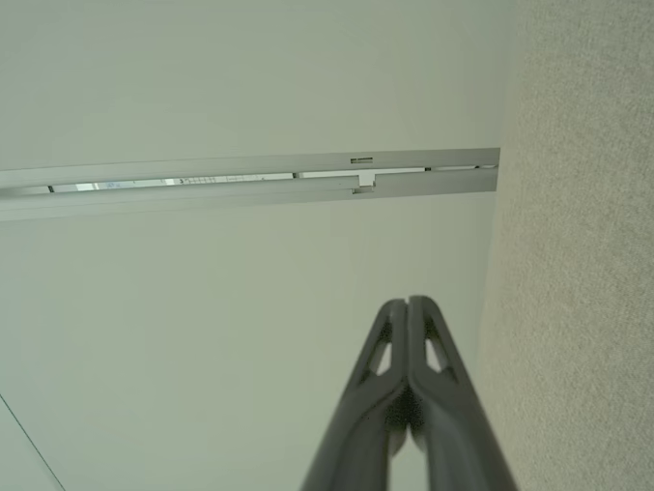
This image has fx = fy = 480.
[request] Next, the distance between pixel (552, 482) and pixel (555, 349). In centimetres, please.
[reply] 9.3 cm
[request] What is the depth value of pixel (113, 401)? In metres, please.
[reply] 1.000 m
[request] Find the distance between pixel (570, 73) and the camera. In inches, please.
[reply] 10.3 in
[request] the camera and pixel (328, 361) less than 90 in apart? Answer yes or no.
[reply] Yes
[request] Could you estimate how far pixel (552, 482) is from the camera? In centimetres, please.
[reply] 29.0 cm
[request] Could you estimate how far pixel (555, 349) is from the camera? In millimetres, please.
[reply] 281 mm
